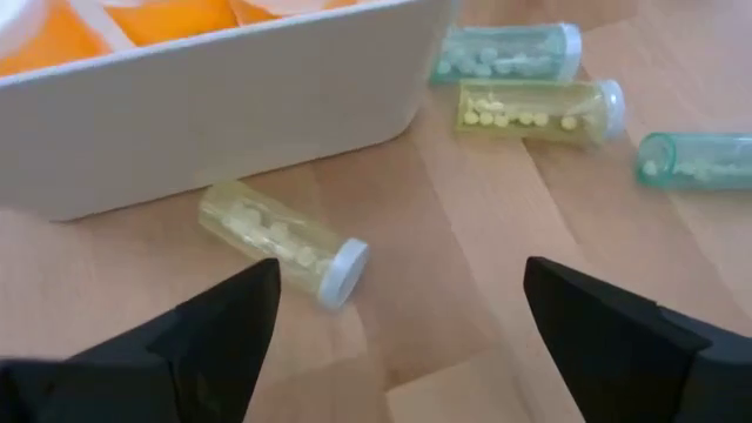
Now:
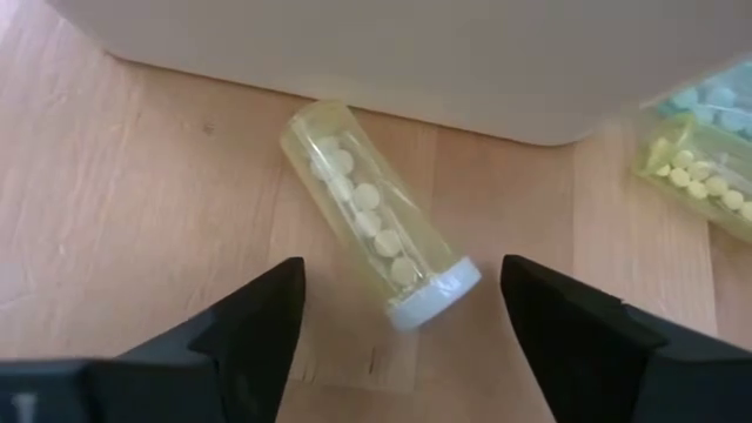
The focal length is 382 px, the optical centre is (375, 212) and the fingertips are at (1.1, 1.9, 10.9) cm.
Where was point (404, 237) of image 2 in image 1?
[313, 247]
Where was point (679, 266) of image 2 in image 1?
[517, 177]
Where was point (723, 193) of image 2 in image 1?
[518, 116]
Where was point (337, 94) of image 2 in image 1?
[226, 174]
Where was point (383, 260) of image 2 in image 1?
[305, 268]
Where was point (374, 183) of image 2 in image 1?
[279, 222]
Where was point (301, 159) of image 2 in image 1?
[223, 229]
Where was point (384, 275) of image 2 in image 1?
[309, 278]
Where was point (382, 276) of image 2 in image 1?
[309, 279]
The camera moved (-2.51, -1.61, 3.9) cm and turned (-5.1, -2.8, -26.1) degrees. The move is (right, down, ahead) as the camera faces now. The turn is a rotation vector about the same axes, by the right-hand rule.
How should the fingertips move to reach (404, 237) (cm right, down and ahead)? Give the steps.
Match in image 1: (313, 247)
Lens distortion: small
Corrected for the turn = (313, 247) rotated by (5.1, 2.8, 26.1) degrees = (330, 188)
Disparity in x = 330 - 404 = -74 px
Pixels from centre = 330 - 375 = -45 px
Depth = (focal length × move right - pixels from centre × move ahead) / disparity = (382 × (-2.51) - (-45) × 3.9) / (-74) = (-958.82 - (-175.5)) / (-74) = -783.32 / (-74) = 10.6 cm
Right of the camera = (x - centre x) × depth / focal length = (404 - 375) × 10.6 / 382 = 0.8 cm
Down from the camera = (y - centre y) × depth / focal length = (237 - 212) × 10.6 / 382 = 0.7 cm
Offset = (right, down, depth) - fingertips = (0.8, 0.7, 10.6) - (1.1, 1.9, 10.9) = (-0.3, -1.2, -0.3) cm
Is that point where the fingertips would close? maybe
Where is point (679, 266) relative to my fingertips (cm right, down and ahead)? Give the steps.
Match in image 1: (517, 177)
Lens distortion: small
Corrected for the turn = (517, 177) rotated by (5.1, 2.8, 26.1) degrees = (547, 215)
Disparity in x = 547 - 679 = -132 px
Pixels from centre = 547 - 375 = 172 px
Depth = (focal length × move right - pixels from centre × move ahead) / disparity = (382 × (-2.51) - 172 × 3.9) / (-132) = (-958.82 - 670.8) / (-132) = -1629.62 / (-132) = 12.3 cm
Right of the camera = (x - centre x) × depth / focal length = (679 - 375) × 12.3 / 382 = 9.8 cm
Down from the camera = (y - centre y) × depth / focal length = (266 - 212) × 12.3 / 382 = 1.7 cm
Offset = (right, down, depth) - fingertips = (9.8, 1.7, 12.3) - (1.1, 1.9, 10.9) = (8.7, -0.2, 1.4) cm
Is that point where the fingertips would close? no
